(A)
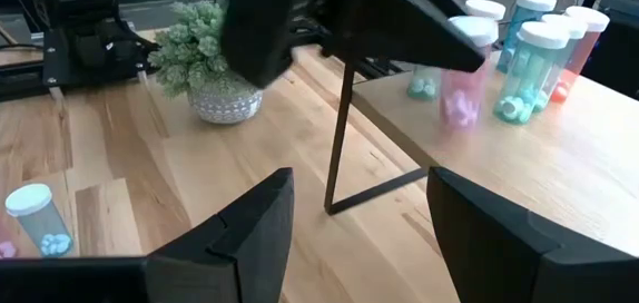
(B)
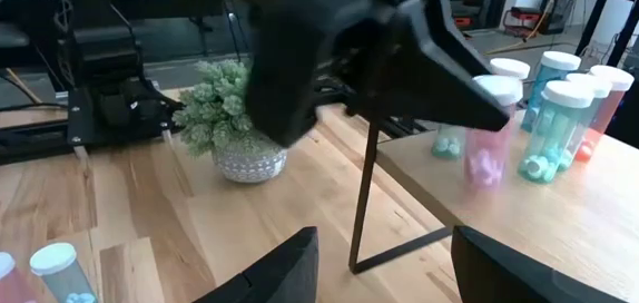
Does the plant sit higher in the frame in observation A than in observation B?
yes

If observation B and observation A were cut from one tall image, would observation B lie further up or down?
up

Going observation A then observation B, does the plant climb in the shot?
no

